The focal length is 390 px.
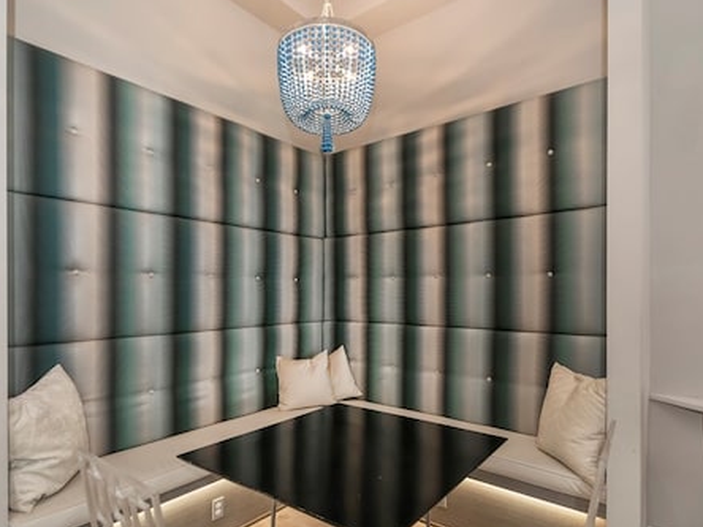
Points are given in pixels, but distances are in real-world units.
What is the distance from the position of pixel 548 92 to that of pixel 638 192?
41.0 inches

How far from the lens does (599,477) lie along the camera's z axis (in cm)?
104

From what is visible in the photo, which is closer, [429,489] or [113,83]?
[429,489]

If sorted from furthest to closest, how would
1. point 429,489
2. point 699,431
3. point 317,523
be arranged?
point 317,523
point 699,431
point 429,489

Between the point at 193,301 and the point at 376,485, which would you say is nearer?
the point at 376,485

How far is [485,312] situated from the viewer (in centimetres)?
232

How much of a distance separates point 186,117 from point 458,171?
5.43 ft

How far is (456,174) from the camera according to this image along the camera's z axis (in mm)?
2460

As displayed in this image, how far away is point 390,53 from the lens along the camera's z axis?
10.0 ft

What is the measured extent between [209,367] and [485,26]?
2797mm

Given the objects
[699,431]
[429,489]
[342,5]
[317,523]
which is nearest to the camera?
[429,489]

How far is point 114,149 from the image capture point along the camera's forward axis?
6.64 ft

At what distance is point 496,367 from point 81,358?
2.19m

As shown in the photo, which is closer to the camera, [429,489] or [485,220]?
[429,489]

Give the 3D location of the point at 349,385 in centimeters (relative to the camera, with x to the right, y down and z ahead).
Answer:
(-1, 89, 272)

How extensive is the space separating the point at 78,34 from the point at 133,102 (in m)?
0.39

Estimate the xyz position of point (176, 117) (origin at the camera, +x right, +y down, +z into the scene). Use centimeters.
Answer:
(-99, -81, 227)

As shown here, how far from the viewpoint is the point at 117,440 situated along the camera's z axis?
1.90 meters

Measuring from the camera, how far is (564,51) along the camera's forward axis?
90.5 inches

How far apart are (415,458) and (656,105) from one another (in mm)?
2120

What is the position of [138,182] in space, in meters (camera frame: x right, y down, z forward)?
(-1.13, -0.42, 2.10)

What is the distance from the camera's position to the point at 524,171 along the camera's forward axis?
87.0 inches

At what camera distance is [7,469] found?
133 cm
